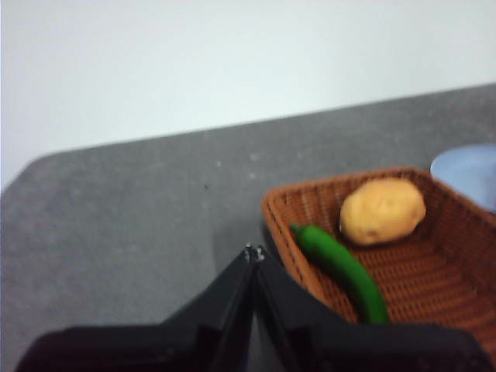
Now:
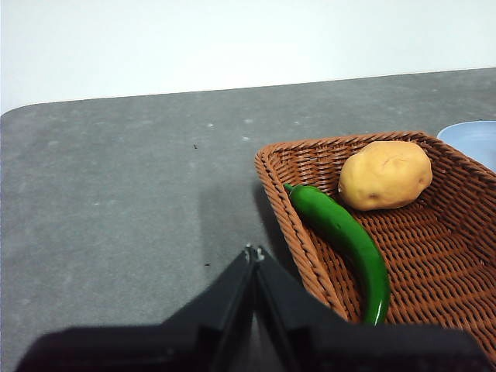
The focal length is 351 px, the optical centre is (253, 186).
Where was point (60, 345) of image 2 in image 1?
on the gripper
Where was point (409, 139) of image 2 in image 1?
[402, 175]
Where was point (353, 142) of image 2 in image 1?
[351, 182]
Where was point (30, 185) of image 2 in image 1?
[58, 236]
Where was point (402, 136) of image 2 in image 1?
[396, 173]
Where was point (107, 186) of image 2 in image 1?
[128, 232]
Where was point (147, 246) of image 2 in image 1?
[168, 290]
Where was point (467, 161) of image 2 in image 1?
[455, 197]
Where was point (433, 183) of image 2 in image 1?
[427, 217]
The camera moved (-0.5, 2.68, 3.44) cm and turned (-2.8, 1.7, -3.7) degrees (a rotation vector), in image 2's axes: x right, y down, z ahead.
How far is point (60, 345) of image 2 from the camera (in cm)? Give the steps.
In image 1: it moves with the camera, so can't triangulate
Estimated depth ≈ 5.3 cm
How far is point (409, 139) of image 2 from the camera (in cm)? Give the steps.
In image 1: (402, 175)
Lens distortion: small
Corrected for the turn = (402, 175) rotated by (2.8, -1.7, 3.7) degrees = (391, 167)
Shift in y = 167 - 139 = 28 px
Pixels from centre = 167 - 186 = -19 px
Depth = (focal length · move down - pixels from centre · move ahead) / shift = (351 · 2.68 - (-19) · 3.44) / 28 = (940.68 - (-65.36)) / 28 = 1006.04 / 28 = 35.9 cm
